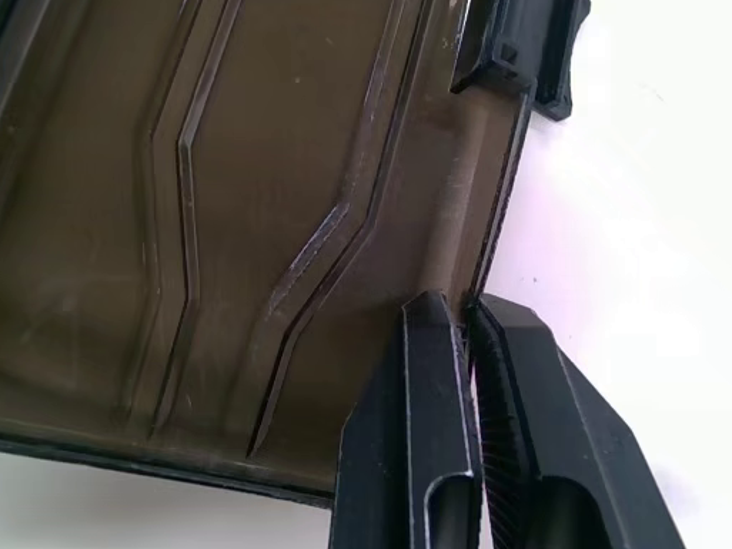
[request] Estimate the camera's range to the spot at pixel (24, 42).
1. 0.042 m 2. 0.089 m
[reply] 2
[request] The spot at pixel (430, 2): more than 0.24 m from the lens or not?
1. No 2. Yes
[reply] 1
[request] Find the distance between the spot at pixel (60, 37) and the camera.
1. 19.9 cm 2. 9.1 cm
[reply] 2
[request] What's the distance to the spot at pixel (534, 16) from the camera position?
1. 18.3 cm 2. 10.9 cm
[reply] 2
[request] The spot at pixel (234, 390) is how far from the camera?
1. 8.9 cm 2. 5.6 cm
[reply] 1
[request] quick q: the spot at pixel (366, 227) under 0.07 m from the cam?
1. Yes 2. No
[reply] 2
